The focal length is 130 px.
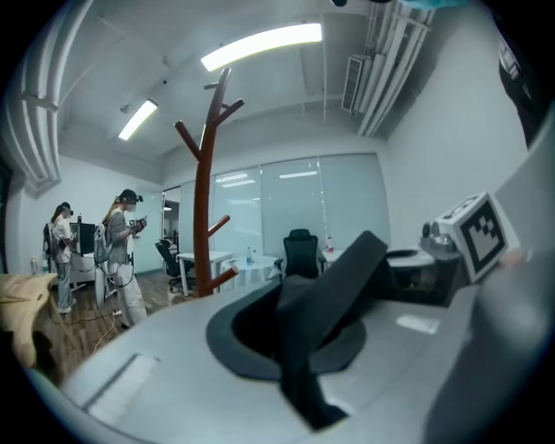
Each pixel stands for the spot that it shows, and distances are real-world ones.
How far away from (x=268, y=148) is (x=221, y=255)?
220.3 cm

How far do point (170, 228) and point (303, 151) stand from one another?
12.707ft

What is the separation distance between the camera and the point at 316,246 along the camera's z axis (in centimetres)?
193.0

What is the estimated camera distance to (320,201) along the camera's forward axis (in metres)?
2.173

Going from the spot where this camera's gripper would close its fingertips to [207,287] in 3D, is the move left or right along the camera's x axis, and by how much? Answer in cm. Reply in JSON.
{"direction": "left", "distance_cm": 15.5}

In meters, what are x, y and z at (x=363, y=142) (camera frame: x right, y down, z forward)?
(1.640, -1.458, 2.049)

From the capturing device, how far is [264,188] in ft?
7.856

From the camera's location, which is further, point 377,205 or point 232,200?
point 232,200

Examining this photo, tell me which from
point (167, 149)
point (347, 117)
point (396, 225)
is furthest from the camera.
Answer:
point (167, 149)

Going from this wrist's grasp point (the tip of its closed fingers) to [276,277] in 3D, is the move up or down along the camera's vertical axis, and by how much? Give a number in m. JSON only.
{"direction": "down", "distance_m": 0.710}

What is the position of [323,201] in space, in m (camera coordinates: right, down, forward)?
(0.762, -0.286, 2.163)

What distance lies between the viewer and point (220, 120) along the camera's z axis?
28.2cm

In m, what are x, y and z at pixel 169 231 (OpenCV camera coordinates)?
(-3.047, 0.385, 3.035)

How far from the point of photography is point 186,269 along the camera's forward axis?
222.6 centimetres

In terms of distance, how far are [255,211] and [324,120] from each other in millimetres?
2200

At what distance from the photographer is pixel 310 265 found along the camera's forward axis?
1867 millimetres

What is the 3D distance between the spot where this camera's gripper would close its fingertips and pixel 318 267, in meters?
2.103

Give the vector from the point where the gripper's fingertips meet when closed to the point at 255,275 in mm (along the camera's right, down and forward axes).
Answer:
(-276, 612, 1328)

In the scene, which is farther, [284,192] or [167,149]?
[167,149]

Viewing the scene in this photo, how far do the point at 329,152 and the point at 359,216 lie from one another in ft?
4.208

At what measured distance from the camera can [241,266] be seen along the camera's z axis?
1514 millimetres

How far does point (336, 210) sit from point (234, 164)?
220.2 centimetres

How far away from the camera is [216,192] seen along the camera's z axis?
8.621ft

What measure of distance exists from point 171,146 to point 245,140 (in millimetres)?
2233

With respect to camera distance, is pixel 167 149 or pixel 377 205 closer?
pixel 377 205

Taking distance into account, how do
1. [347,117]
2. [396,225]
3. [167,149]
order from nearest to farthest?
1. [396,225]
2. [347,117]
3. [167,149]

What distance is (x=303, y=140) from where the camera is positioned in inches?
90.45
